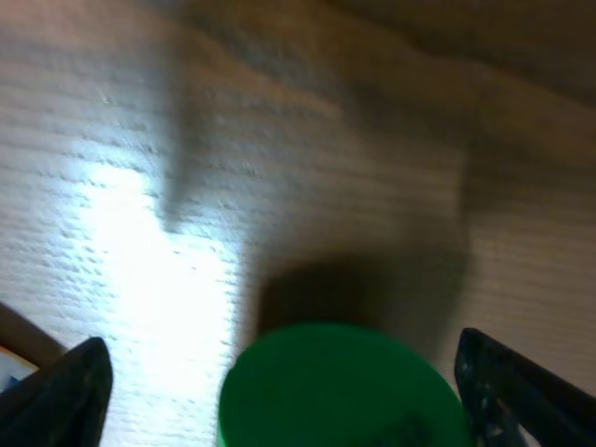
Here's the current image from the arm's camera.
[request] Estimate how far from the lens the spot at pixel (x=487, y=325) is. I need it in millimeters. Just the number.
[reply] 145
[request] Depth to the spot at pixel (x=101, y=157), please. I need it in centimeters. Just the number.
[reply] 10.5
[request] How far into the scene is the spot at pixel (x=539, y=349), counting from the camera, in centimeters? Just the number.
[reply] 15.4
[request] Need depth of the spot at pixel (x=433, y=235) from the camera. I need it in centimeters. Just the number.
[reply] 12.6
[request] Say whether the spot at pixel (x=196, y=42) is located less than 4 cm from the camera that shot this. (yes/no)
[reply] No.
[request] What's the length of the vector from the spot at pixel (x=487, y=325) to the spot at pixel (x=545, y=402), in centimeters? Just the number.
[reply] 8.4
